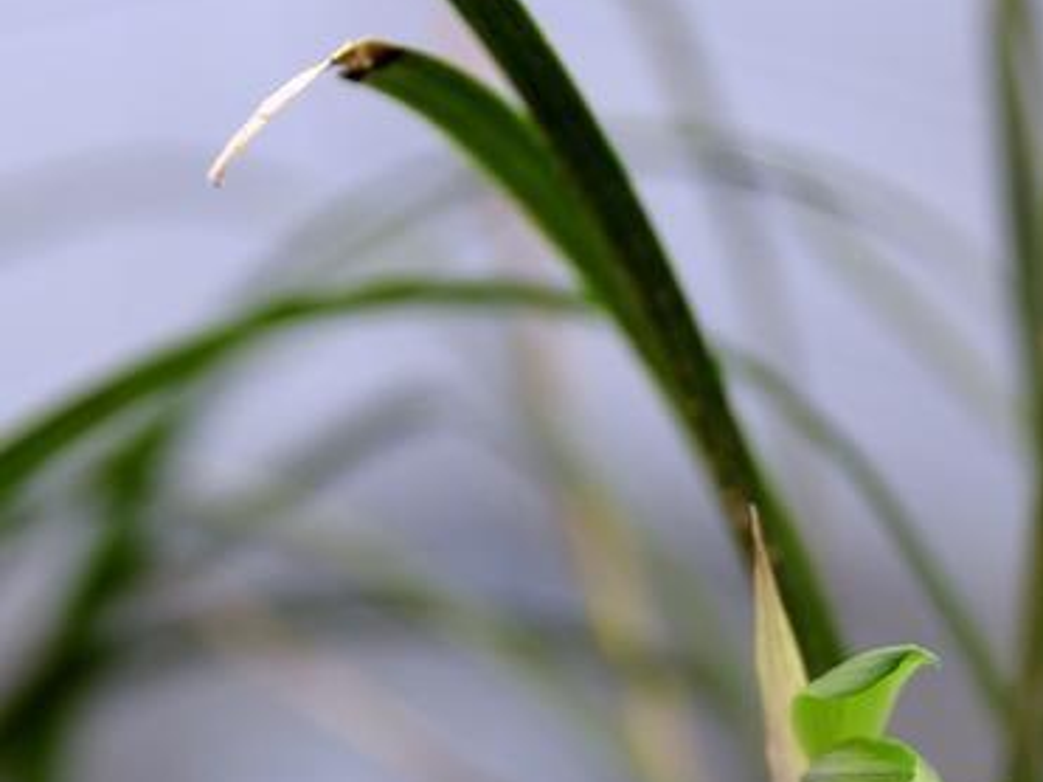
wondering how long the white curled leaf tip is 2.1 cm.
Depth to the white curled leaf tip, please. 35.3 cm.
